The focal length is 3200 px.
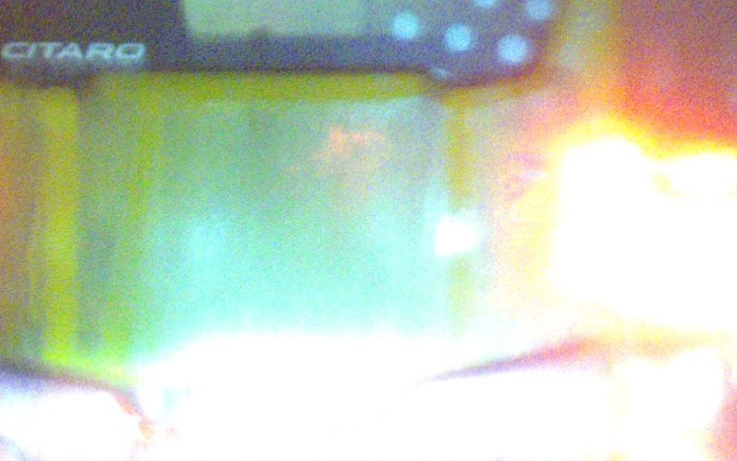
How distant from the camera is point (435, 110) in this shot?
1075 cm

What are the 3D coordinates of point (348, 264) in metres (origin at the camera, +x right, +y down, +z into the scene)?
(-0.07, 0.11, 10.74)

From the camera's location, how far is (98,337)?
35.3 ft

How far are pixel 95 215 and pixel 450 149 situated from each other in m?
1.21

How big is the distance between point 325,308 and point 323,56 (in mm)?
839

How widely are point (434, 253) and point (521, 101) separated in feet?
1.93

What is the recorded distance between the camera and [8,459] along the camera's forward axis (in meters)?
10.8

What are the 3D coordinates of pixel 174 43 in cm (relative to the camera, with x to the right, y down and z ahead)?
(-65, -62, 1074)

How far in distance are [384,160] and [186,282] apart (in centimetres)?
78

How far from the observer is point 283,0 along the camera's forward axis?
1074 centimetres

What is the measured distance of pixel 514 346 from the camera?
10763 mm

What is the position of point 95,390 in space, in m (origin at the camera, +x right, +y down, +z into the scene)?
(-0.91, 0.53, 10.77)

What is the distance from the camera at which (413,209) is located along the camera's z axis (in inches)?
423

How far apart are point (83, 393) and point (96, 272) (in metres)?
0.40

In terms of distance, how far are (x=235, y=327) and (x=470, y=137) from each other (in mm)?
1011

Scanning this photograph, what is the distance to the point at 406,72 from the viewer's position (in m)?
10.8

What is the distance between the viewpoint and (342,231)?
35.3 feet

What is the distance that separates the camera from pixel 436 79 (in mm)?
10745
